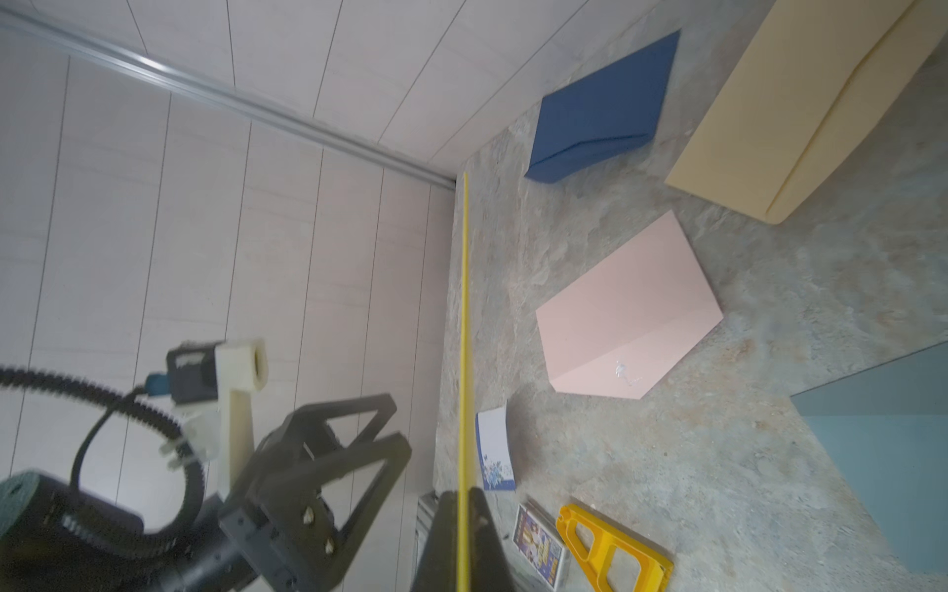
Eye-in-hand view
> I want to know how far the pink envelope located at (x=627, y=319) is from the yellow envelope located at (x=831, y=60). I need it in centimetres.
25.6 cm or so.
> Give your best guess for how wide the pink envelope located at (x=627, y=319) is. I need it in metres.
0.152 m wide.
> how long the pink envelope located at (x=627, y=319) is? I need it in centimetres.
It measures roughly 22.7 cm.
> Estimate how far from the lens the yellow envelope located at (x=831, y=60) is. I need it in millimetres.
The depth is 268 mm.
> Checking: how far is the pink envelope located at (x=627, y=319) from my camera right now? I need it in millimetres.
It's about 397 mm away.
